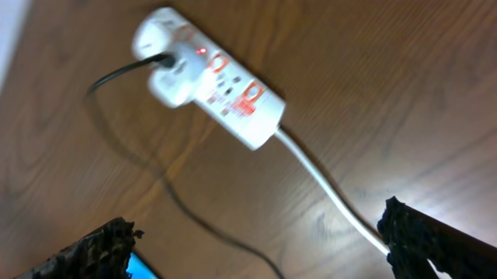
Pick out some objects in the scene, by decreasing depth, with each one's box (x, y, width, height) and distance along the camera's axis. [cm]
- black cable: [86, 53, 199, 226], 39.2 cm
- white power strip: [133, 8, 152, 142], 29.2 cm
- white power adapter: [148, 42, 59, 66], 27.6 cm

